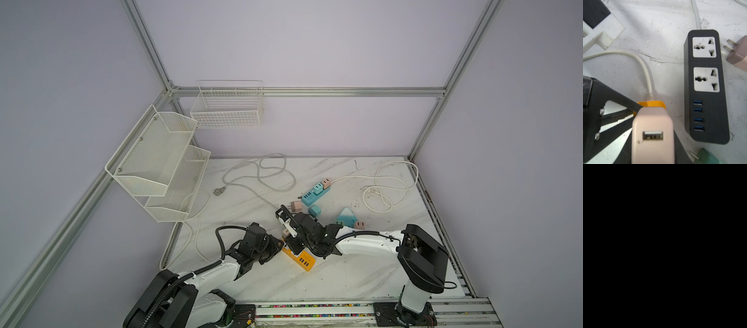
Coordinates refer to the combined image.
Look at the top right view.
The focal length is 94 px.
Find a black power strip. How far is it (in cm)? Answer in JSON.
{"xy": [706, 83], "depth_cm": 13.6}
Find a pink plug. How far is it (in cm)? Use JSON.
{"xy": [653, 134], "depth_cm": 5.8}
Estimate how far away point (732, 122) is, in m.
0.15
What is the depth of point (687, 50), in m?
0.16
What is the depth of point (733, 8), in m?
0.19
